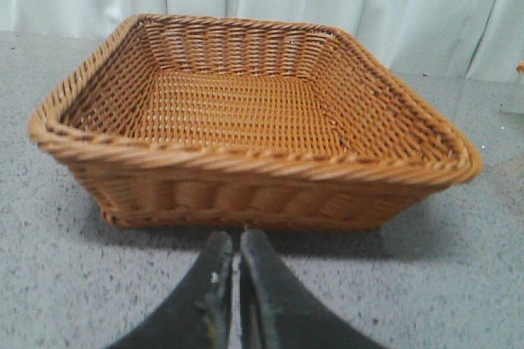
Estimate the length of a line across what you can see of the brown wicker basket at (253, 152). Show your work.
Real size ≈ 24.0 cm
Edge pixels: (31, 118), (455, 126)
Apparent size = √((455 - 31)² + (126 - 118)²) = 424 px
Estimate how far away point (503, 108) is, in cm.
52.7
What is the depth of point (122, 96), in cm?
35.3
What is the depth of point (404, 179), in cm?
21.8
